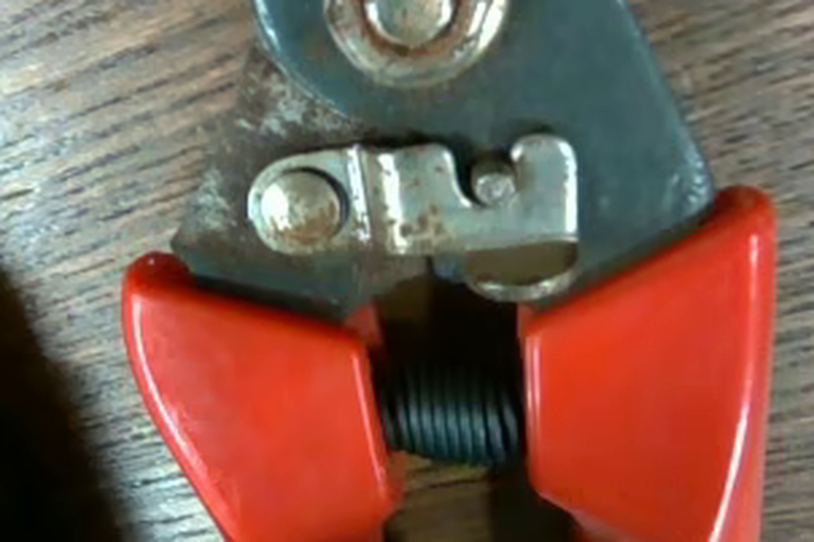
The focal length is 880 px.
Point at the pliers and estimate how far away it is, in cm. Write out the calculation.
Pixel: (454, 149)
Edge pixels: (125, 283), (772, 283)
Size in pixels = 772 - 125 = 647 px
Physical size: about 4.9 cm
Distance from the camera = focal length * physical size / size in pixels = 880 * 4.9 / 647 = 6.7 cm
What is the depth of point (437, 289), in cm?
7.7
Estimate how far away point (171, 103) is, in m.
0.078
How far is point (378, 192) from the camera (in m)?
0.064
